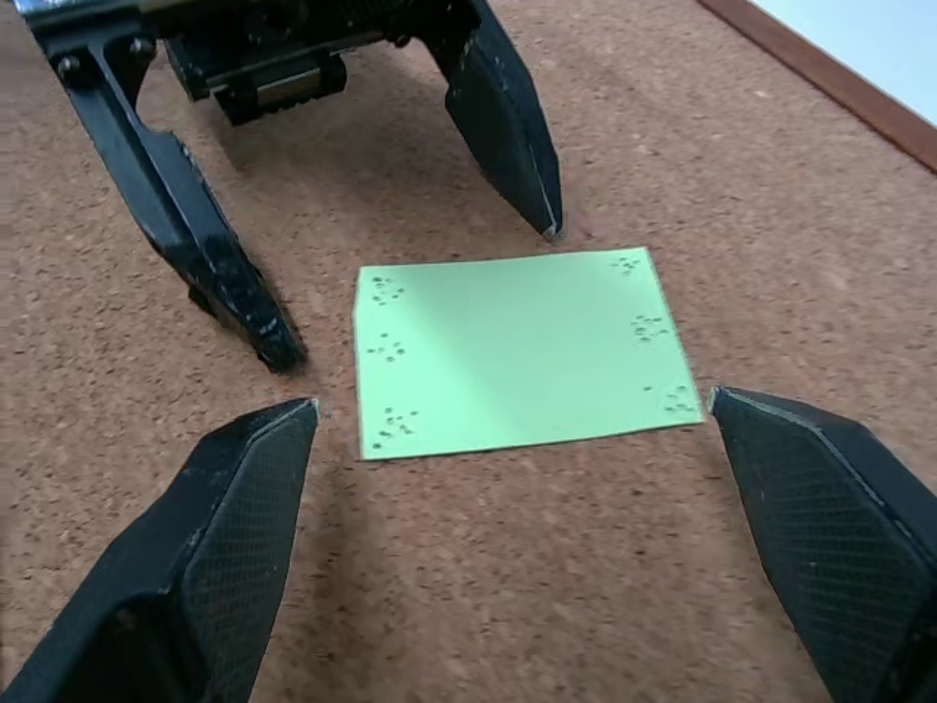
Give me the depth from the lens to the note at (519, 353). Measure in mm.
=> Roughly 132 mm from the viewpoint.
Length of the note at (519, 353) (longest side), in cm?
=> Best guess, 7.5 cm.
